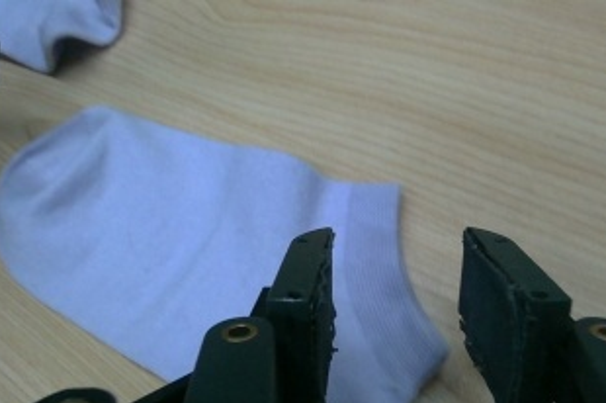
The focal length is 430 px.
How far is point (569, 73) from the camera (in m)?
0.165
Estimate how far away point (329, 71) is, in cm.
18.2
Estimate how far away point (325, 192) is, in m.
0.151
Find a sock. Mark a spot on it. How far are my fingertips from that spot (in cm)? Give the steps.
Where the fingertips would meet: at (394, 259), depth ≈ 11.2 cm
Sock: at (149, 220), depth ≈ 15.6 cm
Ahead = object depth − fingertip depth = 15.6 − 11.2 = 4.4 cm
Right of the fingertips ≈ -8.6 cm
Down from the fingertips ≈ -1.2 cm
Total distance = √(ahead² + right² + down²) = √(4.4² + (-8.6)² + (-1.2)²) = 9.7 cm
